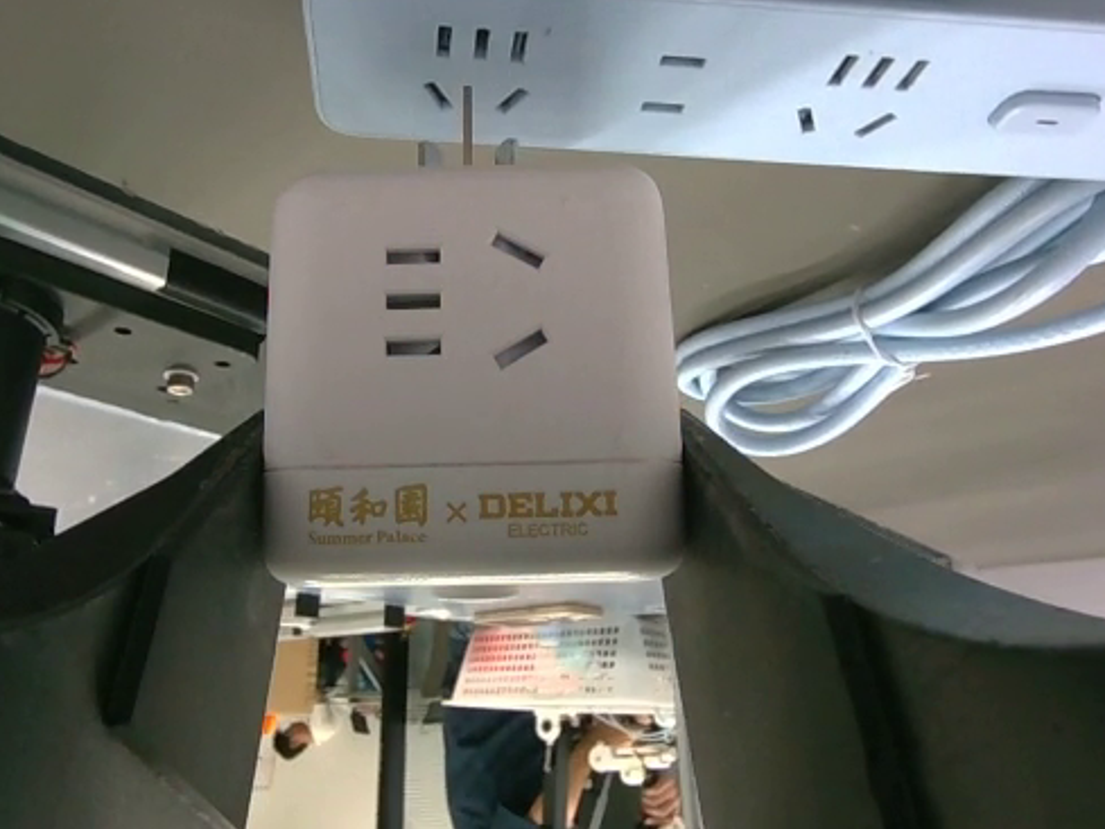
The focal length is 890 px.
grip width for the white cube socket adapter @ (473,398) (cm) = 5.5
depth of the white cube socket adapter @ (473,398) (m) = 0.118
